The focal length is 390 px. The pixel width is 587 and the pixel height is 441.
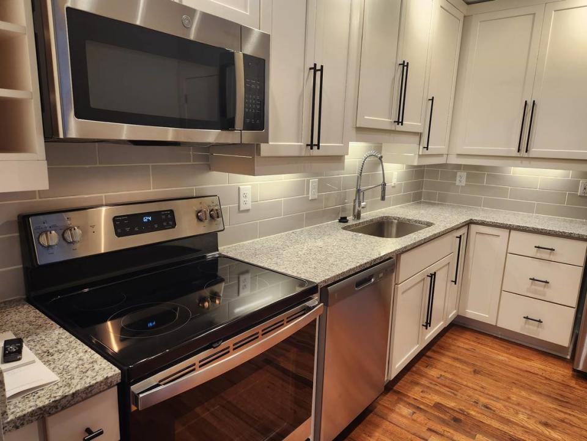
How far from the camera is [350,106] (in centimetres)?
190

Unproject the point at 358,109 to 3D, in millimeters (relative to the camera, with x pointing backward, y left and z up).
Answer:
(-1948, -323, 552)

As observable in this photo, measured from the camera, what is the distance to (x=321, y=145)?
1773 millimetres

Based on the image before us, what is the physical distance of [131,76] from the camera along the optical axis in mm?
1055

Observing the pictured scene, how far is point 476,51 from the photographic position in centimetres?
280

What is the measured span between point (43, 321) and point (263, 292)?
65 cm

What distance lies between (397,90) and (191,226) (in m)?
1.39

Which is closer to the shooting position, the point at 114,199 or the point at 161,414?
the point at 161,414

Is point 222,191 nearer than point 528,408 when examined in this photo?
Yes

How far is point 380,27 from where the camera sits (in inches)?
77.7

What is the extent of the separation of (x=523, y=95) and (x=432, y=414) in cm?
213

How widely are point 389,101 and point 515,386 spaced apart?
5.96ft

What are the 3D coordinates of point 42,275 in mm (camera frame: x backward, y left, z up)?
(-1214, 783, -171)

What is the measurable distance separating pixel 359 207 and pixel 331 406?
1.25m

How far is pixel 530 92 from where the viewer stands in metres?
2.62

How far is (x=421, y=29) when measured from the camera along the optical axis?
2307 millimetres

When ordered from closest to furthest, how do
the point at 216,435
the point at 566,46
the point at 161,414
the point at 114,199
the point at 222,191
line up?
the point at 161,414 < the point at 216,435 < the point at 114,199 < the point at 222,191 < the point at 566,46

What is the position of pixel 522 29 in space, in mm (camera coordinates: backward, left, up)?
(-2604, -1531, 1278)

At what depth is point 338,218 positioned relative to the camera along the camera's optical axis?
250 cm

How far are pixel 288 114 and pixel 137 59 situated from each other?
0.67m

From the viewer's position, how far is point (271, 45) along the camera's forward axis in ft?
4.77

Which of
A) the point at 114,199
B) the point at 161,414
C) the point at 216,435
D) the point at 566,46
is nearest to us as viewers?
the point at 161,414
